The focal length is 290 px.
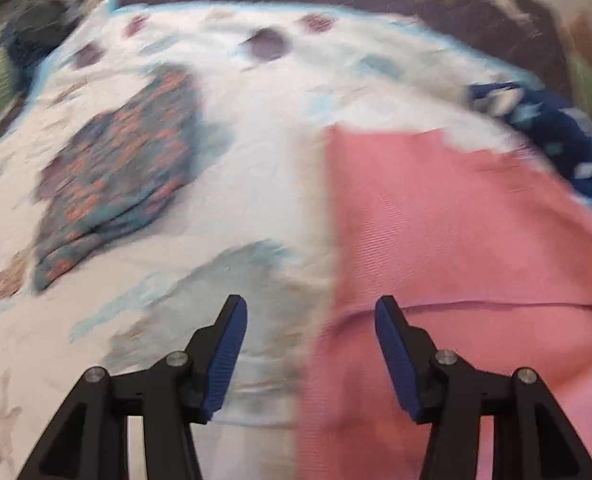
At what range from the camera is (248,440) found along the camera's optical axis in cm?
11.0

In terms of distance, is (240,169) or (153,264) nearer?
(153,264)

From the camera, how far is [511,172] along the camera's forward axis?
248 mm

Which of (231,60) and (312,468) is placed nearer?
(312,468)

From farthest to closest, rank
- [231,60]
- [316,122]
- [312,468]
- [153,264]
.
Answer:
[231,60] > [316,122] > [153,264] > [312,468]

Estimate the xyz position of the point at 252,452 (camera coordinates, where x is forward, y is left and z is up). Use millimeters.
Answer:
(107, 21, -97)

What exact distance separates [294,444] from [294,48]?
66.3 centimetres

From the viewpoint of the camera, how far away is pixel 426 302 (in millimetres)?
153

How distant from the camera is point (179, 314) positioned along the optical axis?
153 millimetres

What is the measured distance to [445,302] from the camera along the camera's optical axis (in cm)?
15.3

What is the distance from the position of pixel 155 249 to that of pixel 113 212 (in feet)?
0.173

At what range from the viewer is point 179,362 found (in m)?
0.075

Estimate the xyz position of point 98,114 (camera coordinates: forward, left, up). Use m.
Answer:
(0.330, 0.293, 0.180)

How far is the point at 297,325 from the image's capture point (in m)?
0.150

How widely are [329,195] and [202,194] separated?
9.7cm

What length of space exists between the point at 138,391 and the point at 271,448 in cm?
7.4

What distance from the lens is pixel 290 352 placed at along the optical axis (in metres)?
0.140

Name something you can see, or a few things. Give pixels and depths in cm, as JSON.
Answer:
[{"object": "pink shirt", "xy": [465, 234], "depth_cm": 19.0}, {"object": "multicoloured patterned garment", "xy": [122, 167], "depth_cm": 23.8}]
